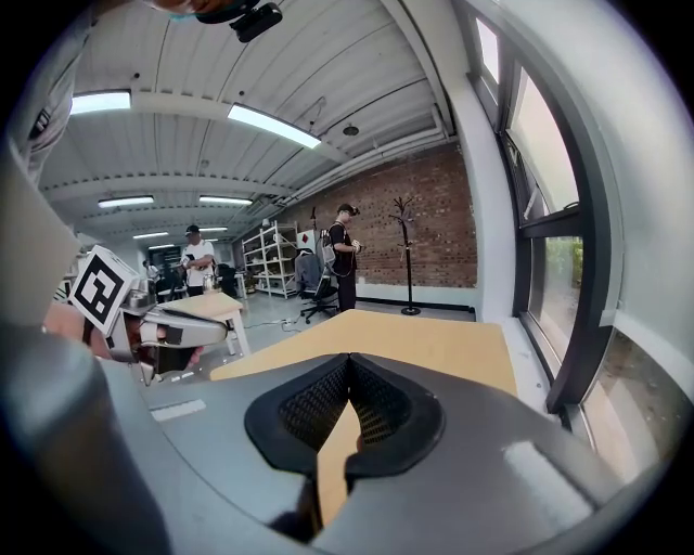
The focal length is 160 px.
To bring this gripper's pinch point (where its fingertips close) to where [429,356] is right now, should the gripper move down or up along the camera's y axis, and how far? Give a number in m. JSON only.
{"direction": "down", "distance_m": 0.141}

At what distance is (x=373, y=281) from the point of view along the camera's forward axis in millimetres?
3135

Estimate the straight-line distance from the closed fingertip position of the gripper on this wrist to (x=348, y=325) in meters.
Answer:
0.506

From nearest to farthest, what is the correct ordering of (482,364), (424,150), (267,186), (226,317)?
(482,364) → (226,317) → (424,150) → (267,186)

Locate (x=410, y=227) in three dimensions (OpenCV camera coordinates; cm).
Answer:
(101.1, -77.1, 251.5)

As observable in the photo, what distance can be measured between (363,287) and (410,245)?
4.136 ft

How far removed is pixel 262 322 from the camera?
8.544 ft

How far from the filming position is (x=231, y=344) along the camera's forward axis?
1.582 metres

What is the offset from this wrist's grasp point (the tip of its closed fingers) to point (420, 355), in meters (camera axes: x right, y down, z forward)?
(0.180, 0.142, 0.247)

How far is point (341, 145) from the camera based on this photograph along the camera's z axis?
97.61 inches

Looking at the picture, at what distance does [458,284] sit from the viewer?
7.240ft

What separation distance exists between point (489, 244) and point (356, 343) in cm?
129.9

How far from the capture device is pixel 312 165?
3028 mm

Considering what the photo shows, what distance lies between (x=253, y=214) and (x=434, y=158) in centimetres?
524.8

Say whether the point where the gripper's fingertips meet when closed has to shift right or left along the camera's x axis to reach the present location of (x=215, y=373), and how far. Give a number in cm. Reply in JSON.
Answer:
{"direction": "left", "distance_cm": 34.3}

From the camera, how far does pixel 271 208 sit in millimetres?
4502

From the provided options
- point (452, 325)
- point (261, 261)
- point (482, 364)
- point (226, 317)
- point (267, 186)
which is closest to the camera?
point (482, 364)

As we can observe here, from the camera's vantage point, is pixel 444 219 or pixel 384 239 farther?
pixel 384 239

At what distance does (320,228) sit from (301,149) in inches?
69.32

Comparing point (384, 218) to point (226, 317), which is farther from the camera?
point (384, 218)

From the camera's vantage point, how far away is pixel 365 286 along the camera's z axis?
3262 mm

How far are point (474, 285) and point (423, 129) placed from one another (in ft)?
8.548

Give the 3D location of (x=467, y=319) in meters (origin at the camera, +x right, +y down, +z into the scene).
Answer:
(1.645, 0.619, 1.920)

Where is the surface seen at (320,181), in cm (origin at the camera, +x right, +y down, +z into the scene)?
(-56.4, -188.0, 303.0)

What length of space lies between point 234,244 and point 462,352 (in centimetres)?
718.2

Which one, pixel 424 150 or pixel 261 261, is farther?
pixel 261 261

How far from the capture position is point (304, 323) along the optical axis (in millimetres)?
2439
